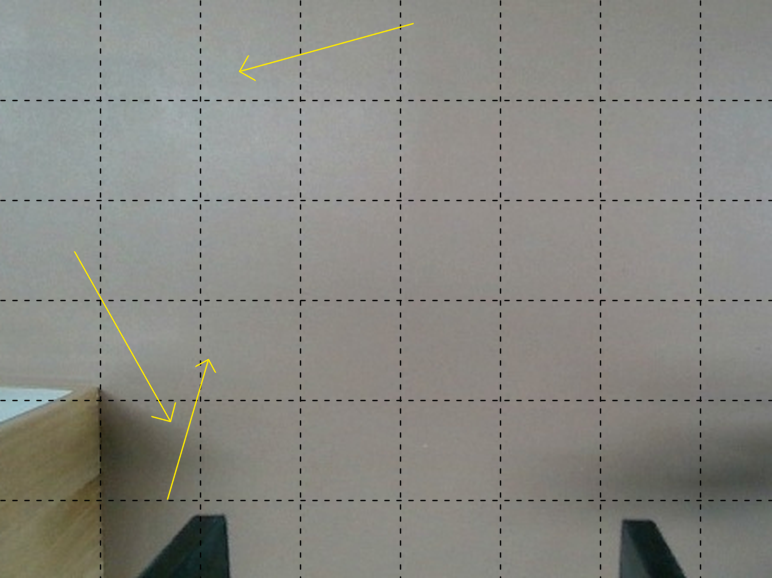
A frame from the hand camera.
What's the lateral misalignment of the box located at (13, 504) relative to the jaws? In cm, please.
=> 30.2 to the left
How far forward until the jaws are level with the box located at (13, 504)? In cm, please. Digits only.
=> 27.8
